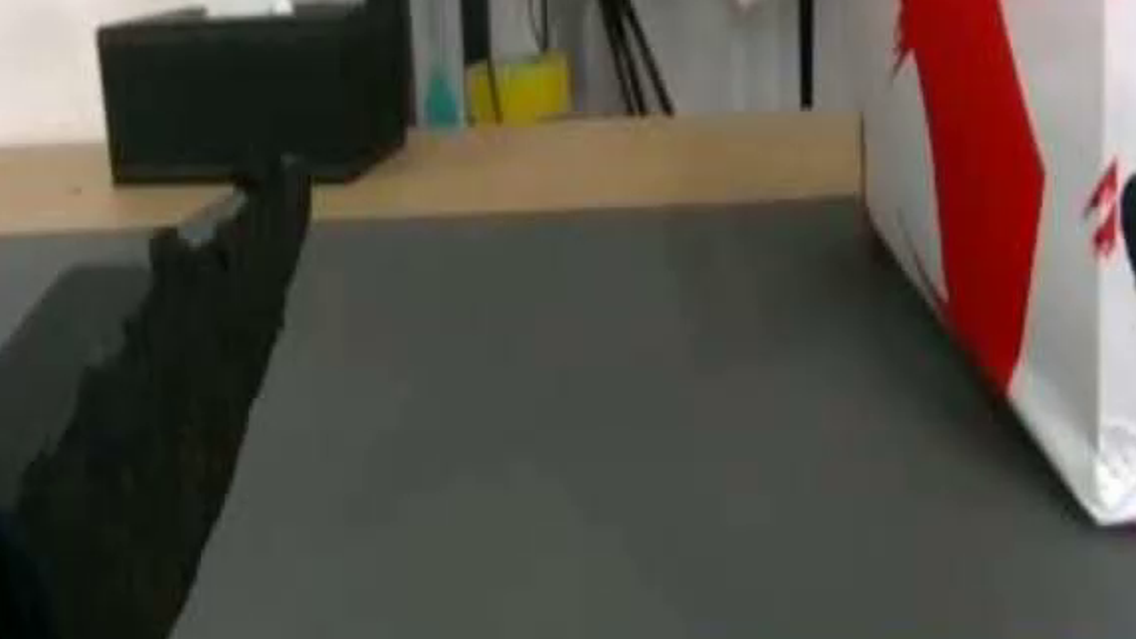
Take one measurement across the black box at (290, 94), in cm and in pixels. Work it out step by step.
Real span: about 22.5 cm
Edge pixels: (104, 94), (408, 94)
Span in pixels = 408 - 104 = 304 px
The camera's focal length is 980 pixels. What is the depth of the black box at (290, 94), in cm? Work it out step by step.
Depth = focal length * real span / span in pixels = 980 * 22.5 / 304 = 72.5 cm
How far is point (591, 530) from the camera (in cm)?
32.1
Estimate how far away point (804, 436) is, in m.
0.368
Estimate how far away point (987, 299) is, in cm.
33.7
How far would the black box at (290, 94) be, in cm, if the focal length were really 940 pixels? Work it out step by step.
Depth = focal length * real span / span in pixels = 940 * 22.5 / 304 = 69.6 cm
